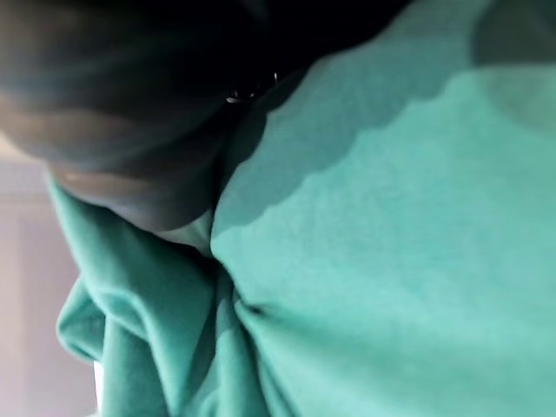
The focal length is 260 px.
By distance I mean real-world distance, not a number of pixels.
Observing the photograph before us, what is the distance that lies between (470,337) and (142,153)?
0.262 ft

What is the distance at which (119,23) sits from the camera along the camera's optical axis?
0.068 m

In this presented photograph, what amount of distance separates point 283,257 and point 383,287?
0.081 feet

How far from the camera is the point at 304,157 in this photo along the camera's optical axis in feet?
0.209

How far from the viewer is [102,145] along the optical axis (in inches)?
2.40

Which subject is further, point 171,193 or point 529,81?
point 171,193

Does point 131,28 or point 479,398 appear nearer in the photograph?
point 479,398

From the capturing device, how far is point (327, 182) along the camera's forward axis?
0.061 meters

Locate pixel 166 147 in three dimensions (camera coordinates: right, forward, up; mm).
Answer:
(-27, 68, 19)

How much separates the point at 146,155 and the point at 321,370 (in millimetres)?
68

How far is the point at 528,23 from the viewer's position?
39 millimetres

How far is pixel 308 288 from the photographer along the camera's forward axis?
0.216 ft

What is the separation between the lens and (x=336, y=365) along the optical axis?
0.199 ft

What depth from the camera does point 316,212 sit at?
0.063 meters

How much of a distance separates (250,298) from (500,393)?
54mm

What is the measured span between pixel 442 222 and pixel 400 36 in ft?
0.121

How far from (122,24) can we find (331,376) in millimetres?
103

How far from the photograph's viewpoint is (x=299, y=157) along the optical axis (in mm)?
64

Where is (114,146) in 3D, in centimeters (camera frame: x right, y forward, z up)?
(-3.7, 6.1, 1.7)

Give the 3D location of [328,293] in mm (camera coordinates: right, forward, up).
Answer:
(14, 63, -18)
